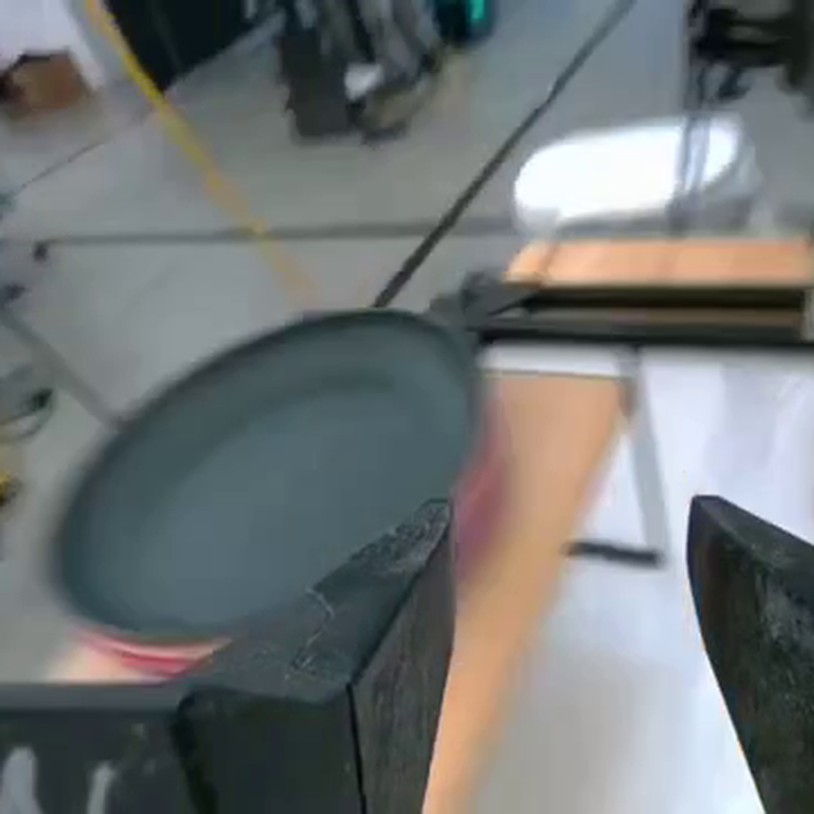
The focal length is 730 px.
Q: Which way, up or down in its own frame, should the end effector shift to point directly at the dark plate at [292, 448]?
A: You'd move down.
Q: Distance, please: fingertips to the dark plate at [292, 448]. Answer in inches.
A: I'd put it at 9.8 inches.
